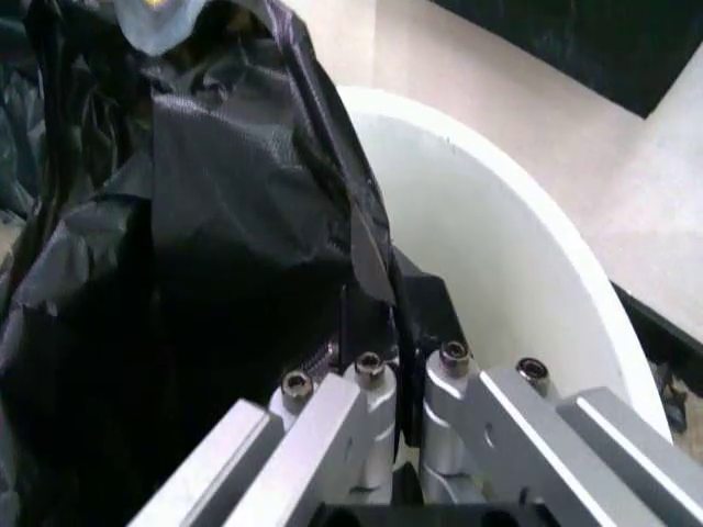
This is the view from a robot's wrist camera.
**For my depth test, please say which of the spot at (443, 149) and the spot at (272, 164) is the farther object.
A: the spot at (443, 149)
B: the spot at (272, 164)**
A

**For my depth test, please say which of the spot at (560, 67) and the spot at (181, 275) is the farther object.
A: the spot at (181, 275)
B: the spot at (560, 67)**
B

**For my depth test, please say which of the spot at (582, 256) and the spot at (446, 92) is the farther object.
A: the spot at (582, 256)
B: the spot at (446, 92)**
B

